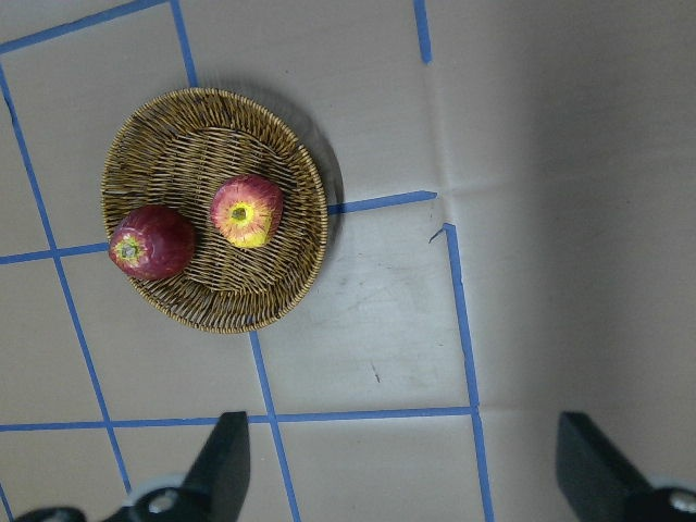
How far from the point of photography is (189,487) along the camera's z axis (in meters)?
0.113

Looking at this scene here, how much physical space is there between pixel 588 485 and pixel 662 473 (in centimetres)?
48.8

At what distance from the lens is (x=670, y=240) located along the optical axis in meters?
0.455

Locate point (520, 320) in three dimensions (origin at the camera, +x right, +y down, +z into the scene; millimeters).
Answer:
(167, 60, 503)

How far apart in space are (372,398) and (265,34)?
395mm

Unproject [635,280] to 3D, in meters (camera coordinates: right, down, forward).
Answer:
(0.264, 0.019, 0.469)

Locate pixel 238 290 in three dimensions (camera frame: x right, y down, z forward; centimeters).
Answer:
(-12.7, 3.4, 55.7)

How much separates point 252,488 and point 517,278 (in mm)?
412

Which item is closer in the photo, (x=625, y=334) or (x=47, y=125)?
(x=625, y=334)

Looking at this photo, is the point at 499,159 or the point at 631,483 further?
the point at 499,159

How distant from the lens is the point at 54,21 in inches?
20.95

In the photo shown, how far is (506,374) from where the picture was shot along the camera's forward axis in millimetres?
519

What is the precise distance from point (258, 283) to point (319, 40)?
0.256 metres

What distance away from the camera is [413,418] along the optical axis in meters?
0.554

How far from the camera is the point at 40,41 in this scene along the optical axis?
1.778ft

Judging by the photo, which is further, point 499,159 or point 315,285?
point 315,285

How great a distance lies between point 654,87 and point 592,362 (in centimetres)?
25.9

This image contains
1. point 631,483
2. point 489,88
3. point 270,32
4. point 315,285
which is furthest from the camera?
point 315,285

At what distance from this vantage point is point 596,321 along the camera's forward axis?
48.6 centimetres

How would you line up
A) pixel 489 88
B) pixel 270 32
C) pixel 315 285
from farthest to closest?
1. pixel 315 285
2. pixel 270 32
3. pixel 489 88

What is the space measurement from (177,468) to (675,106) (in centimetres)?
67.4

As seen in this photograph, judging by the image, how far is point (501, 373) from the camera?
0.520 m

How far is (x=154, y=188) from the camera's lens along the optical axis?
544 mm
